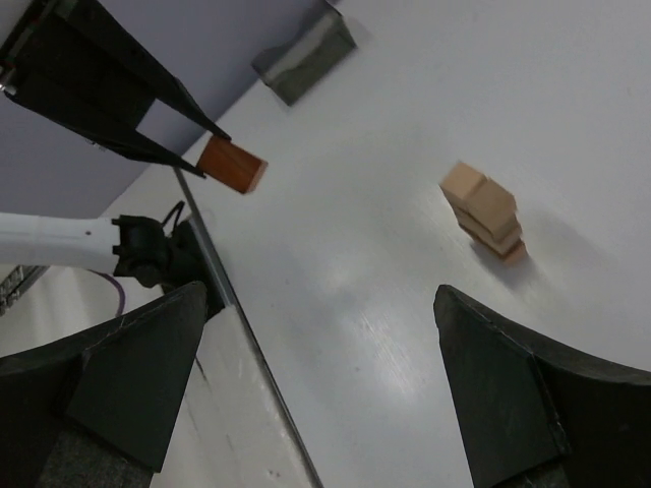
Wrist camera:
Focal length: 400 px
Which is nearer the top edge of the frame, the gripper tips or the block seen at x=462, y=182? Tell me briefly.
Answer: The block seen at x=462, y=182 is nearer the top of the frame than the gripper tips.
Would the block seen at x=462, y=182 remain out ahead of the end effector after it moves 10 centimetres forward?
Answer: Yes
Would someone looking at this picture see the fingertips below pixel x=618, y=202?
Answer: Yes.
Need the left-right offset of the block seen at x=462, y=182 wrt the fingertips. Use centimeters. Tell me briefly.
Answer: 12 centimetres right, approximately.
